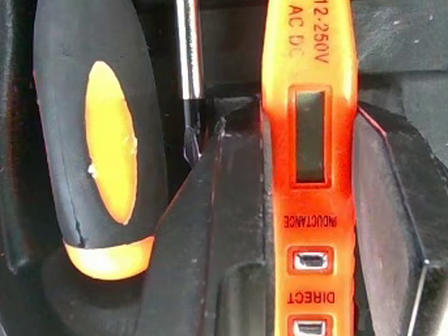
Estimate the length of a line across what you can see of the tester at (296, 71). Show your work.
Physical size: about 1.6 cm
Edge pixels: (263, 71), (357, 71)
Size in the image = 357 - 263 = 94 px
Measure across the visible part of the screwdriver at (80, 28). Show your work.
Physical size: about 1.8 cm
Edge pixels: (34, 36), (137, 19)
Size in the image = sqrt((137 - 34)^2 + (36 - 19)^2) = 104 px
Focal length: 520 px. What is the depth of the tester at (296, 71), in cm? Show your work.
Distance from the camera = focal length * physical size / size in the image = 520 * 1.6 / 94 = 8.9 cm
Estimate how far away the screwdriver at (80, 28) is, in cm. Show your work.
Distance from the camera = focal length * physical size / size in the image = 520 * 1.8 / 104 = 9.0 cm
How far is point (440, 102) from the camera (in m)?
0.116
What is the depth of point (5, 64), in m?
0.095
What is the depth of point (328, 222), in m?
0.093
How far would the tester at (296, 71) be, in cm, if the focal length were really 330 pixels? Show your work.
Distance from the camera = focal length * physical size / size in the image = 330 * 1.6 / 94 = 5.6 cm
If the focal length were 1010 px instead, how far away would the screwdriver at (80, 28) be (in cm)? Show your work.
Distance from the camera = focal length * physical size / size in the image = 1010 * 1.8 / 104 = 17.5 cm
